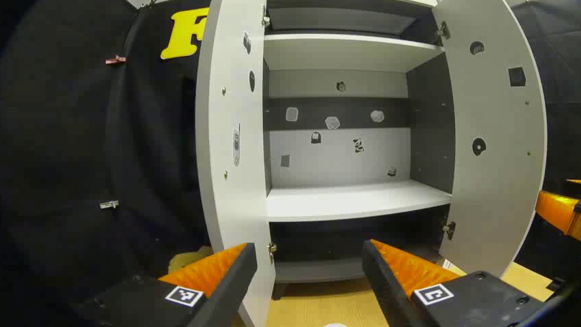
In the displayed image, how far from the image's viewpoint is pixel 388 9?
436mm

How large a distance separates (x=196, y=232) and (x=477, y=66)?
1.086 meters

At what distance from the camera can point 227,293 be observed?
96 mm

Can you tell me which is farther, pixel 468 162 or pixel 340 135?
pixel 340 135

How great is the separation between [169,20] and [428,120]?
120.5cm

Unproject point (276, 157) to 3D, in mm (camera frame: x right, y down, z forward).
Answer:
(-45, -21, 706)

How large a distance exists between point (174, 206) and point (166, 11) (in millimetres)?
1065

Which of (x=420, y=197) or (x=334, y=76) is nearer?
(x=420, y=197)

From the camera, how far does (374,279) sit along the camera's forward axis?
0.114 metres

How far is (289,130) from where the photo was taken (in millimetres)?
694

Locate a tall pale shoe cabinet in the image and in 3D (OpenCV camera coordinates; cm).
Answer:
(348, 51), at (15.3, -34.0, 49.7)

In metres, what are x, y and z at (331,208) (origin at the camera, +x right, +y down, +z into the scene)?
(0.090, 0.115, 0.475)

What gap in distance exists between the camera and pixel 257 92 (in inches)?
15.05

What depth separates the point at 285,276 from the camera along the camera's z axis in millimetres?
466

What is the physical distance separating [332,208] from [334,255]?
0.191m

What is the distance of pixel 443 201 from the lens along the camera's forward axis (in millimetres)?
420

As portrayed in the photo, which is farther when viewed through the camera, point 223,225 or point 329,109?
point 329,109

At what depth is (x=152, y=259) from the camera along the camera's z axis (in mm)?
783
